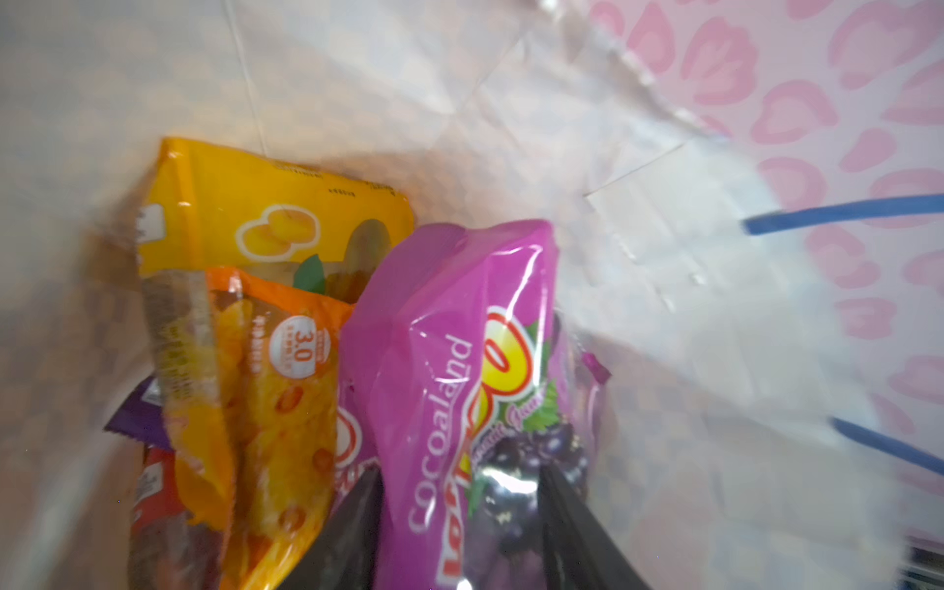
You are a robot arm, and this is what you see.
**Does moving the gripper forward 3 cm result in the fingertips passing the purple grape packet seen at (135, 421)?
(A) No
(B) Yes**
A

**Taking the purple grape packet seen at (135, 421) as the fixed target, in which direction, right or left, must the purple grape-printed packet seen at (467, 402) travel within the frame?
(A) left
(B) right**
A

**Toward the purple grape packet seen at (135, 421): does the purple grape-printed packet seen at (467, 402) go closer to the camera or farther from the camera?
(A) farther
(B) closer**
A

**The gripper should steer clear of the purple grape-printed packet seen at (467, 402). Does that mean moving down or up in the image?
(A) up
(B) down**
B

